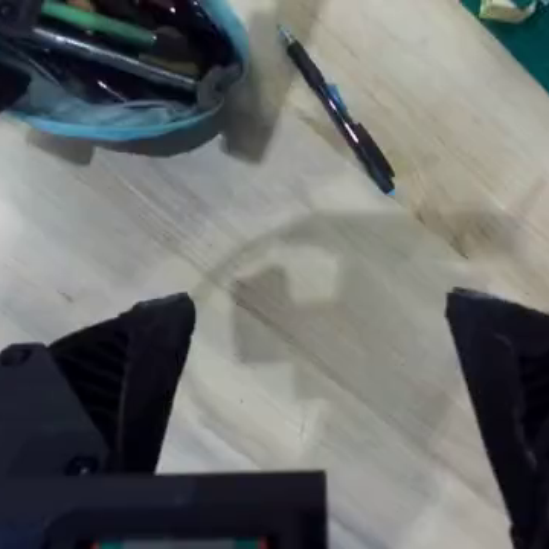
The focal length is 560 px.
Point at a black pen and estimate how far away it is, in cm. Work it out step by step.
Pixel: (368, 153)
Edges: (284, 27), (394, 191)
Apparent span = sqrt((394 - 284)**2 + (191 - 27)**2) = 197 px
Actual span ~ 14.3 cm
Depth = focal length * actual span / apparent span = 560 * 14.3 / 197 = 40.6 cm
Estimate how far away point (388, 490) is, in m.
0.44
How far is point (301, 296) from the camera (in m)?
0.42
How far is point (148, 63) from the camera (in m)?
0.37
